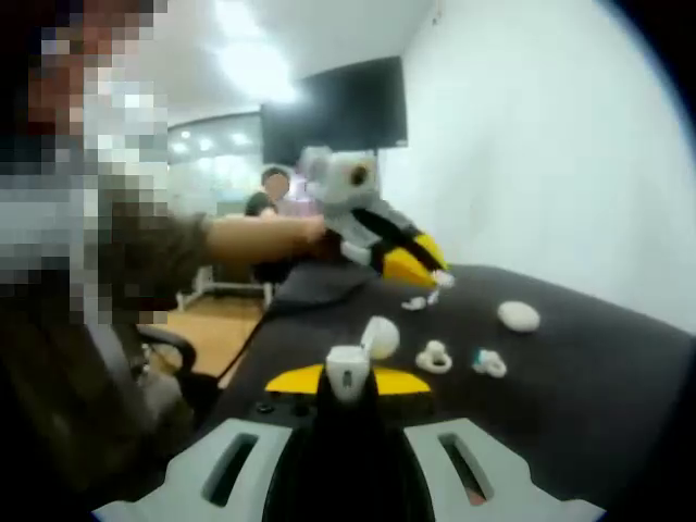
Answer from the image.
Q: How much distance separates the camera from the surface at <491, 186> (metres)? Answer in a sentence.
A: Looking through the camera, the surface at <491, 186> is about 0.710 m away.
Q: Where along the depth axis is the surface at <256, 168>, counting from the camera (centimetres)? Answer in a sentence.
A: Measured from the camera, the surface at <256, 168> is 231.9 cm away.
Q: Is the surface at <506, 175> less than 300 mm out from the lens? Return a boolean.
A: false
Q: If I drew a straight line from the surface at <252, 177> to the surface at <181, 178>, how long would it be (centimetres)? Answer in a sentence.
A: The segment joining the surface at <252, 177> and the surface at <181, 178> has a length of 100.7 cm.
